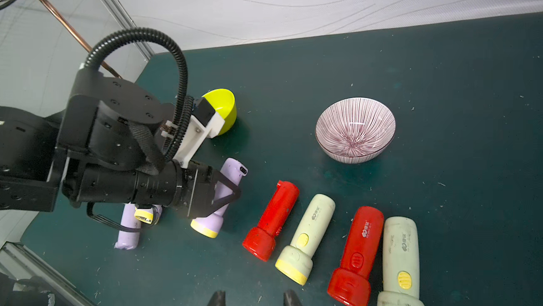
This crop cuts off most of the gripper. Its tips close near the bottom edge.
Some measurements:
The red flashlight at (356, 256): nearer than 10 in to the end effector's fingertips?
yep

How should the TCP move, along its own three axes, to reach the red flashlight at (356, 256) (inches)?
5.1 in to the right, 4.1 in down, 5.3 in forward

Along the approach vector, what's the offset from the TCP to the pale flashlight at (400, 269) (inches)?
roughly 4.5 in

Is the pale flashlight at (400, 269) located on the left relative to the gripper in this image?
nope

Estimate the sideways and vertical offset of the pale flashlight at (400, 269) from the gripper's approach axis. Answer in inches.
6.7 in to the right, 4.1 in down

